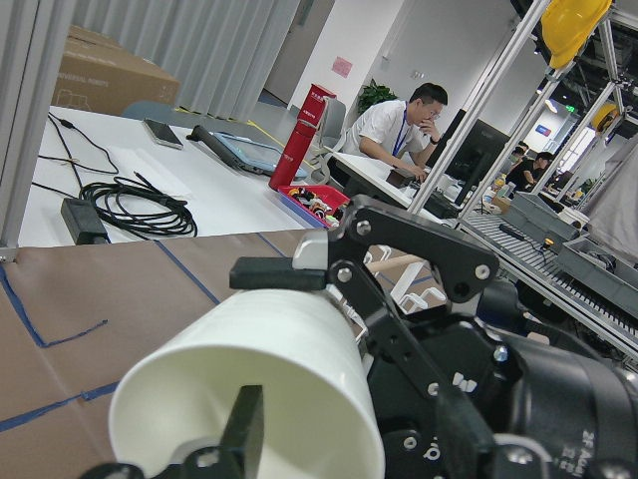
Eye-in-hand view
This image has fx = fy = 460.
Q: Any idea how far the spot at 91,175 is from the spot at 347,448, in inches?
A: roughly 38.2 inches
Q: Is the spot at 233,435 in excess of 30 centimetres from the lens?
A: no
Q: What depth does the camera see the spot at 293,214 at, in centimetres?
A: roughly 131.1 centimetres
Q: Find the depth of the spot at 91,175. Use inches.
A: roughly 38.1 inches
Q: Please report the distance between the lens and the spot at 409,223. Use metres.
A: roughly 0.181 metres
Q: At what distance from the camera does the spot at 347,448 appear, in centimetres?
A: roughly 15.7 centimetres
